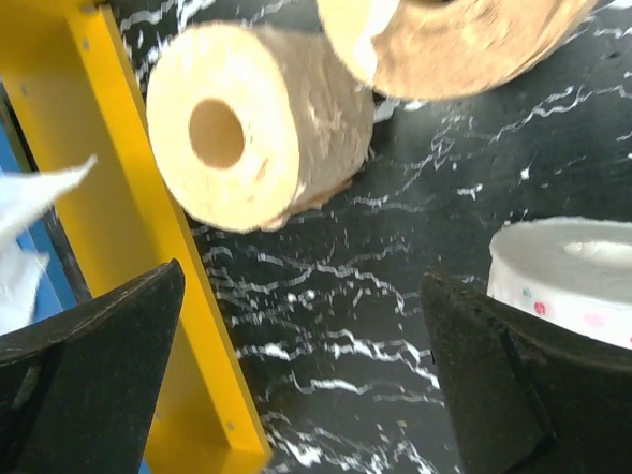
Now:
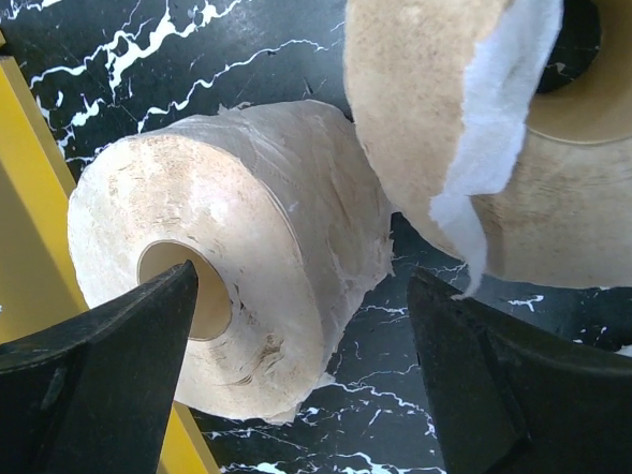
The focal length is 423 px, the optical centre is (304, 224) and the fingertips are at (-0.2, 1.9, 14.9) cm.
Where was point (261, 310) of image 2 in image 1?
[262, 140]
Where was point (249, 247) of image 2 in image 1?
[258, 96]
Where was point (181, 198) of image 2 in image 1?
[220, 67]
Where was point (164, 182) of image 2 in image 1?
[211, 57]
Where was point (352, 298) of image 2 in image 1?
[325, 146]
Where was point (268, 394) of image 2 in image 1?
[264, 205]
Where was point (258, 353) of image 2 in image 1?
[259, 173]
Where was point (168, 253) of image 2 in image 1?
[210, 107]
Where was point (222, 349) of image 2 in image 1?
[237, 173]
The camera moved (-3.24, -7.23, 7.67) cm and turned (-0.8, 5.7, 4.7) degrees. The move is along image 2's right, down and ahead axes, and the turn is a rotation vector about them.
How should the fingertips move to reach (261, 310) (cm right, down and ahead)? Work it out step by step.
Match in image 1: (262, 140)
Lens distortion: small
Corrected for the turn = (262, 140) rotated by (0.8, -5.7, -4.7) degrees = (212, 138)
Shift in y = 138 - 310 = -172 px
Pixels from centre = 138 - 224 = -86 px
Depth = (focal length * move down - pixels from centre * move ahead) / shift = (423 * (-7.23) - (-86) * 7.67) / (-172) = (-3058.29 - (-659.62)) / (-172) = -2398.67 / (-172) = 13.9 cm
Right of the camera = (x - centre x) * depth / focal length = (261 - 304) * 13.9 / 423 = -1.4 cm
Down from the camera = (y - centre y) * depth / focal length = (310 - 224) * 13.9 / 423 = 2.8 cm
From the fingertips = (right, down, depth) - fingertips = (-1.4, 2.8, 13.9) - (-0.2, 1.9, 14.9) = (-1.2, 0.9, -1.0) cm
Between the fingers? yes
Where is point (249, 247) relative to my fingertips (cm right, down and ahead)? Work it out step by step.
Match in image 1: (258, 96)
Lens distortion: small
Corrected for the turn = (258, 96) rotated by (0.8, -5.7, -4.7) degrees = (204, 93)
Shift in y = 93 - 247 = -154 px
Pixels from centre = 93 - 224 = -131 px
Depth = (focal length * move down - pixels from centre * move ahead) / shift = (423 * (-7.23) - (-131) * 7.67) / (-154) = (-3058.29 - (-1004.77)) / (-154) = -2053.52 / (-154) = 13.3 cm
Right of the camera = (x - centre x) * depth / focal length = (249 - 304) * 13.3 / 423 = -1.7 cm
Down from the camera = (y - centre y) * depth / focal length = (247 - 224) * 13.3 / 423 = 0.7 cm
From the fingertips = (right, down, depth) - fingertips = (-1.7, 0.7, 13.3) - (-0.2, 1.9, 14.9) = (-1.5, -1.2, -1.6) cm
Between the fingers? no
